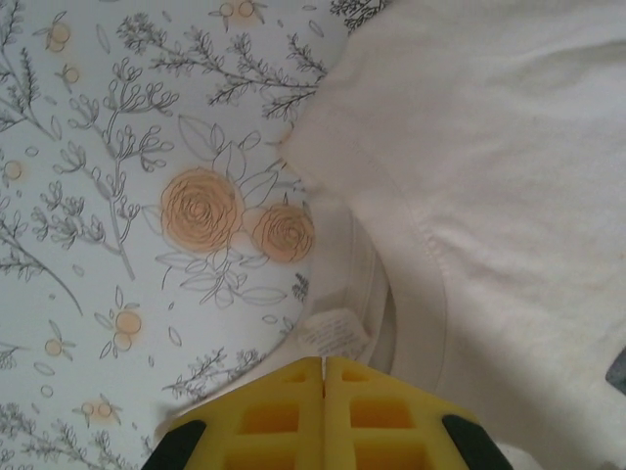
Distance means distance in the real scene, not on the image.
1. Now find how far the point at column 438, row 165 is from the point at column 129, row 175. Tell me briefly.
About 0.14 metres, straight-line.
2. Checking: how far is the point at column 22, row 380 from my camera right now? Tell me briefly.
The point at column 22, row 380 sits about 0.19 metres away.
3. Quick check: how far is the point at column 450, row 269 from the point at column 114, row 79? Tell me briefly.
It's about 0.18 metres.
